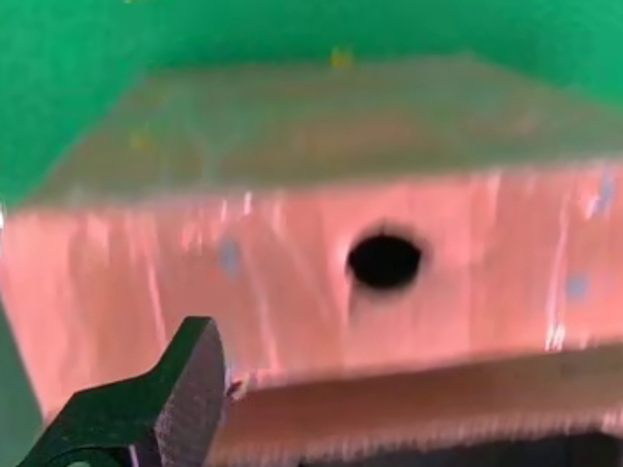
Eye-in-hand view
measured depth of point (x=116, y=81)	43.9 centimeters
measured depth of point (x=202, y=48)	43.2 centimeters
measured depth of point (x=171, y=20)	42.8 centimeters
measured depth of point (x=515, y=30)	42.0 centimeters
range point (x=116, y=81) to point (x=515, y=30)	21.9 centimeters
